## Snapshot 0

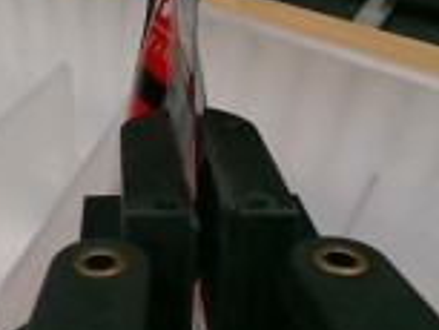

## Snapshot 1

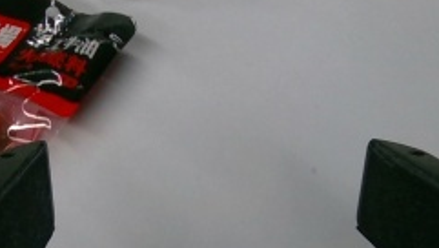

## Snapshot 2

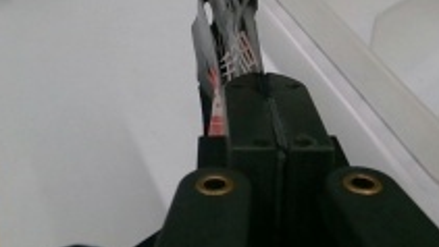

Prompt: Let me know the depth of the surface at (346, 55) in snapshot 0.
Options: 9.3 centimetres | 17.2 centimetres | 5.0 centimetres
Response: 17.2 centimetres

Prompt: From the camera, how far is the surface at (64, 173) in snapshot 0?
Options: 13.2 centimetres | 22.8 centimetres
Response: 22.8 centimetres

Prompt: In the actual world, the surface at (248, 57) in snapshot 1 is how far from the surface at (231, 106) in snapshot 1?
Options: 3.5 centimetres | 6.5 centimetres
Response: 3.5 centimetres

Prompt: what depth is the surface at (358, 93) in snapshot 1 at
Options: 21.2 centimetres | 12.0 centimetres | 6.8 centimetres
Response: 21.2 centimetres

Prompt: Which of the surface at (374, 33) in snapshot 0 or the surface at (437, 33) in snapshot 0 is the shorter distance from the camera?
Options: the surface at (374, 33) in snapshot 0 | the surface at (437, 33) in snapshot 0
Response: the surface at (374, 33) in snapshot 0

